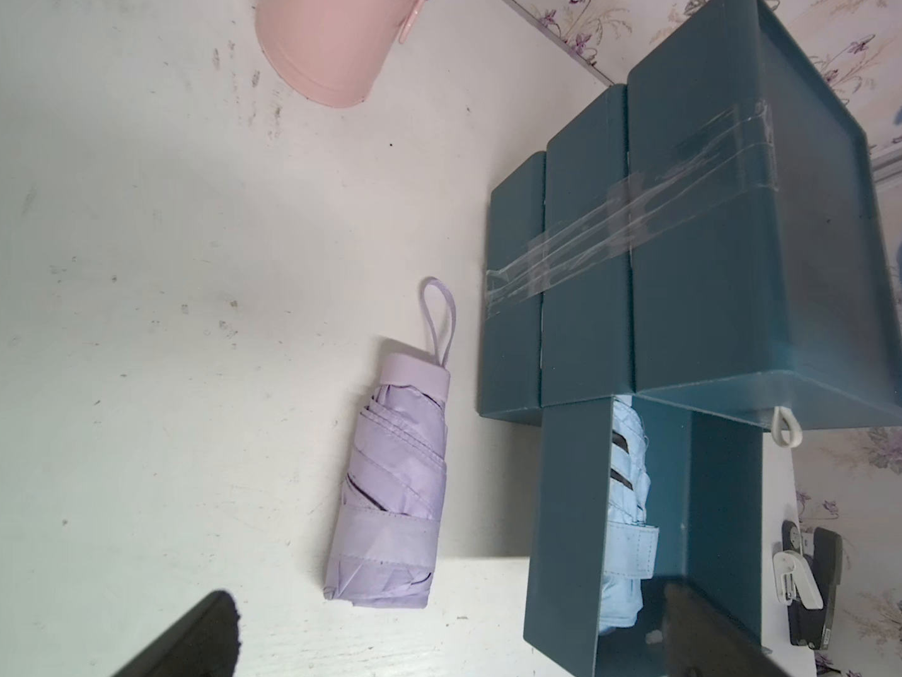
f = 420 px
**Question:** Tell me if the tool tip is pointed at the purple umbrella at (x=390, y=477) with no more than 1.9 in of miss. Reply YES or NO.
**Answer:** NO.

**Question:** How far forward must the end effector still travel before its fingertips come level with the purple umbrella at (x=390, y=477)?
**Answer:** Looks like 6.2 in.

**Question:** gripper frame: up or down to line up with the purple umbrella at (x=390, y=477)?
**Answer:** The gripper should go down.

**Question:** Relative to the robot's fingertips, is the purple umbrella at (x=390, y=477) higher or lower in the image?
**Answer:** The purple umbrella at (x=390, y=477) is higher in the image.

